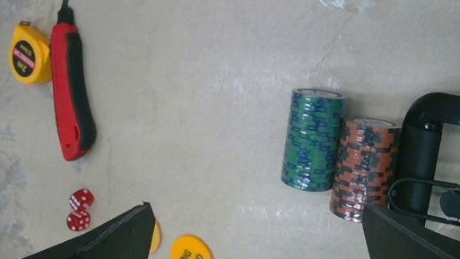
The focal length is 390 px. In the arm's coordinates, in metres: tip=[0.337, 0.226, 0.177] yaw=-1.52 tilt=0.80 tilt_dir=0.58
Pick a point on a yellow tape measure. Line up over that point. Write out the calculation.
Yellow tape measure: at (29, 48)
Where the gripper would land: (346, 156)
Offset right in the image ~ -0.346 m
Offset up in the image ~ 0.088 m
Image right, in the arm's axes = (cos(yaw), sin(yaw)) = (cos(-1.52), sin(-1.52)) = (0.051, -0.999)
Image up, in the arm's axes = (-sin(yaw), cos(yaw)) = (0.999, 0.051)
Move = offset right * image right + offset up * image up = -0.346 * (0.051, -0.999) + 0.088 * (0.999, 0.051) = (0.070, 0.350) m
Target = tip + move = (0.337, 0.226) + (0.070, 0.350) = (0.407, 0.576) m
Distance to move = sqrt(0.070**2 + 0.350**2) = 0.357 m
Already lined up (within 0.02 m)? 0.357 >= 0.02, so no
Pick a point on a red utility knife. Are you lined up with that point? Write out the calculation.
Red utility knife: at (76, 127)
Where the gripper would land: (346, 156)
Offset right in the image ~ -0.281 m
Offset up in the image ~ 0.005 m
Image right, in the arm's axes = (cos(yaw), sin(yaw)) = (cos(-1.52), sin(-1.52)) = (0.051, -0.999)
Image up, in the arm's axes = (-sin(yaw), cos(yaw)) = (0.999, 0.051)
Move = offset right * image right + offset up * image up = -0.281 * (0.051, -0.999) + 0.005 * (0.999, 0.051) = (-0.009, 0.281) m
Target = tip + move = (0.337, 0.226) + (-0.009, 0.281) = (0.328, 0.507) m
Distance to move = sqrt((-0.009)**2 + 0.281**2) = 0.281 m
Lined up (within 0.02 m)? 0.281 >= 0.02, so no
